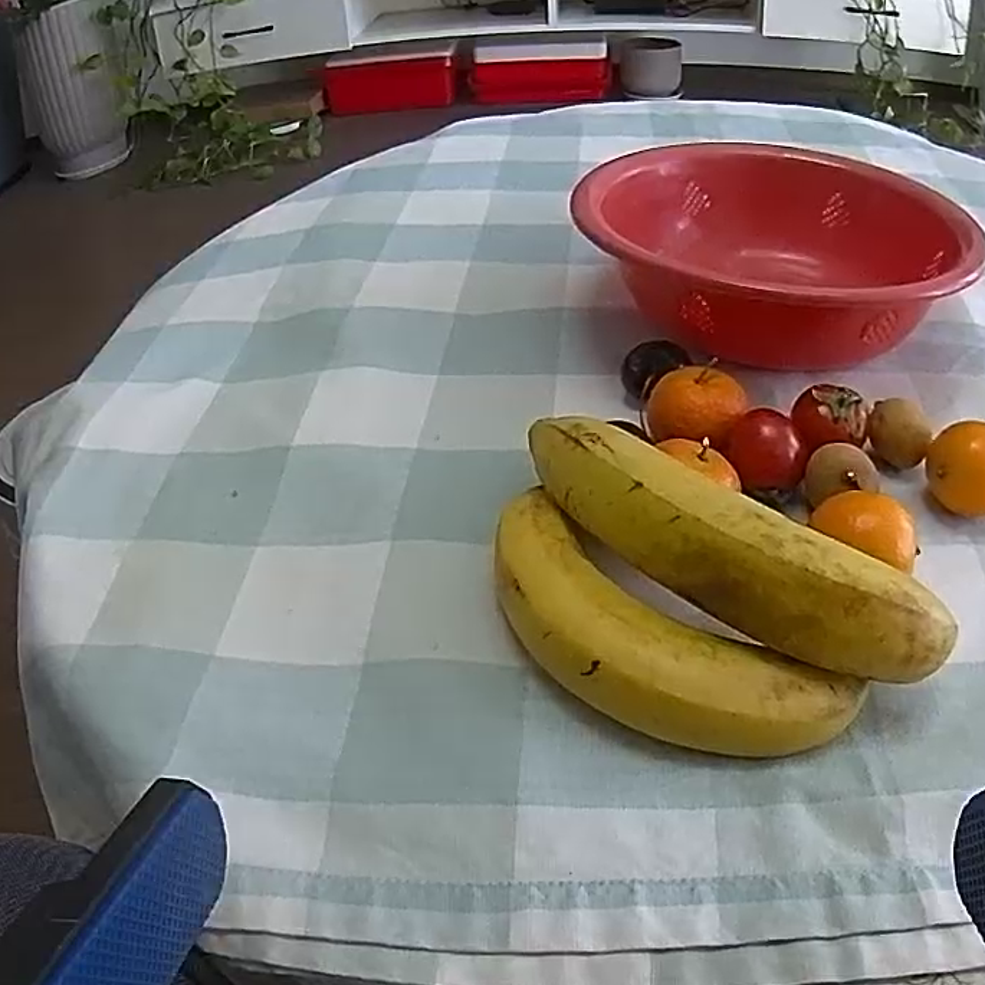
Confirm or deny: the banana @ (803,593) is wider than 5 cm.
No
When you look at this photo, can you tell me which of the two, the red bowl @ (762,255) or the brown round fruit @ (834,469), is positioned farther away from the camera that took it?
The red bowl
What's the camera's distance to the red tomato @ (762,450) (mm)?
328 mm
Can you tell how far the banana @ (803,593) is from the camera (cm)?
25.1 cm
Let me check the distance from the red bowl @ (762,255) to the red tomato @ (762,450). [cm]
20.1 cm
